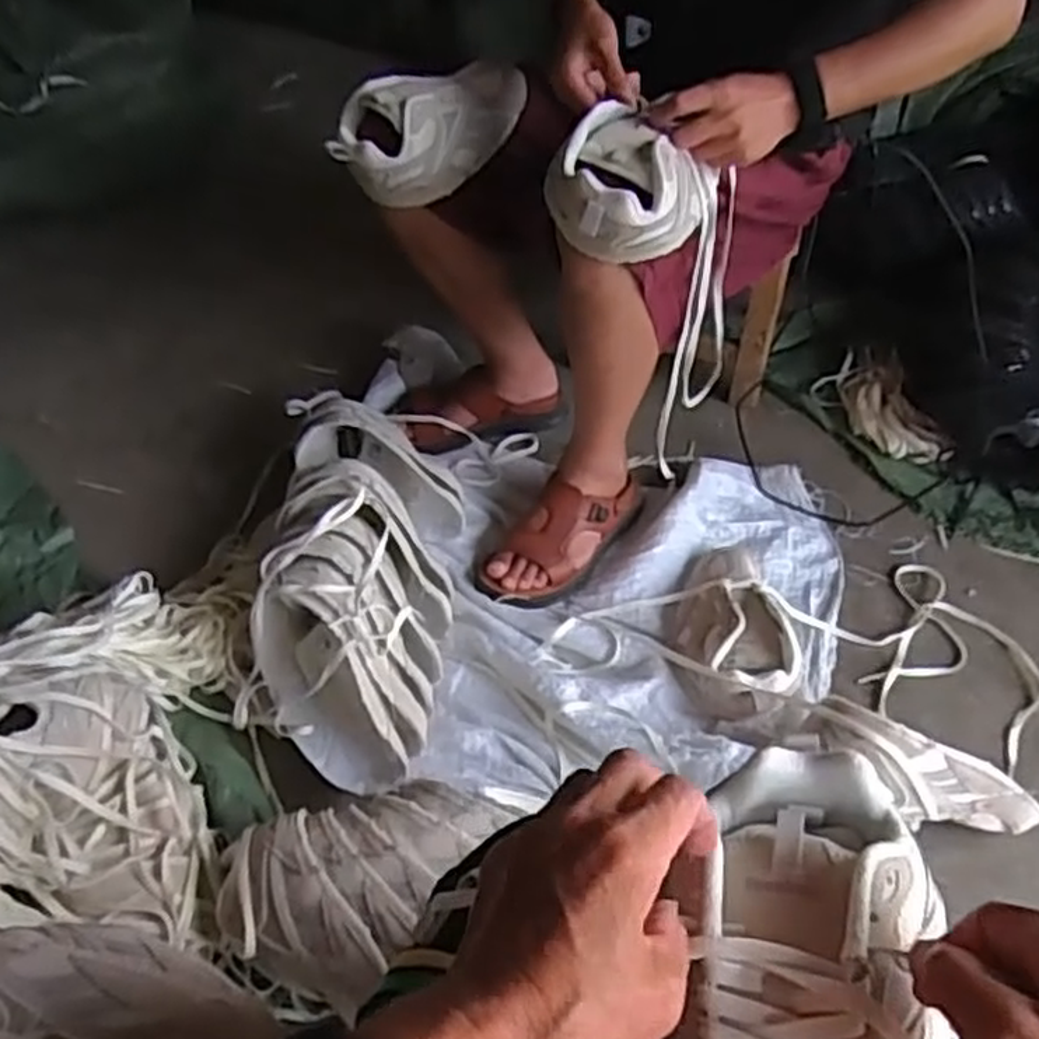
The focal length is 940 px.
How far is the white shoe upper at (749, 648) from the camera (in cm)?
120.1
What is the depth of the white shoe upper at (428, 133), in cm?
116.0
